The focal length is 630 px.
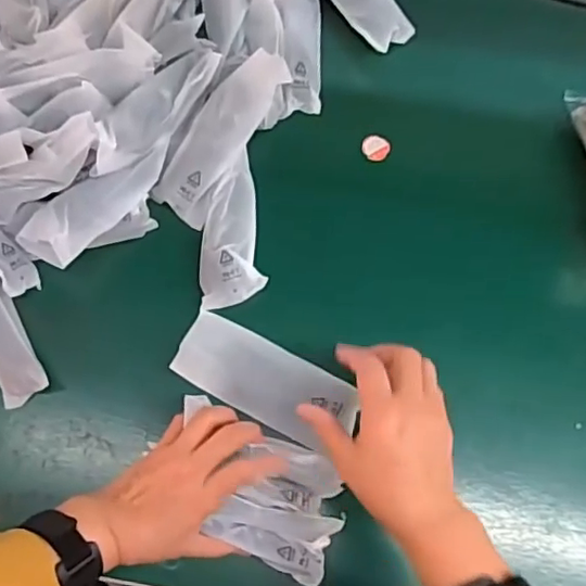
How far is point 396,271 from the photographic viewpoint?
59.8cm

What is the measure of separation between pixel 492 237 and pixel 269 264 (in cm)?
20.7

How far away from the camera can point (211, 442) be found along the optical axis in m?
0.46

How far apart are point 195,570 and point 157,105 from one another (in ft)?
1.27

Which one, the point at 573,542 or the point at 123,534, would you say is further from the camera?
the point at 573,542

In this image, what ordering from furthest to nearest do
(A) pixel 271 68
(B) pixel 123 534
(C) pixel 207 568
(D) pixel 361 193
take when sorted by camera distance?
(D) pixel 361 193, (A) pixel 271 68, (C) pixel 207 568, (B) pixel 123 534

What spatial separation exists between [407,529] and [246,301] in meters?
0.23

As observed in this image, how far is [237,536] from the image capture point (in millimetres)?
470

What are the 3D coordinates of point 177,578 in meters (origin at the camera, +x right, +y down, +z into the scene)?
(-0.094, 0.231, 0.482)

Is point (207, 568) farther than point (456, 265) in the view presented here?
No

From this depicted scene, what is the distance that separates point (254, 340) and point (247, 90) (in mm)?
207

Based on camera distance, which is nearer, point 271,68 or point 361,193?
point 271,68

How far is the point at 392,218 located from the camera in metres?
0.61

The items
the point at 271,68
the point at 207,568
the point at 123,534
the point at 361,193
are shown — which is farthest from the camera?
the point at 361,193

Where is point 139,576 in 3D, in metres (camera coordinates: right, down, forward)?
(-0.123, 0.226, 0.471)

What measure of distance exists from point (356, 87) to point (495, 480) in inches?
14.63

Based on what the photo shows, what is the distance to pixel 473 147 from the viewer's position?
621 mm

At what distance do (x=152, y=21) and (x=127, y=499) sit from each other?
1.301 ft

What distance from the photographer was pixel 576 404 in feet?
1.92

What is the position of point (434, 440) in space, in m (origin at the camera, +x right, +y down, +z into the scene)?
(0.094, 0.104, 0.456)

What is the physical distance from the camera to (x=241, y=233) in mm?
545

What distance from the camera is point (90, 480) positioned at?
0.49 m

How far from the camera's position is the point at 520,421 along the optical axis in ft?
1.87
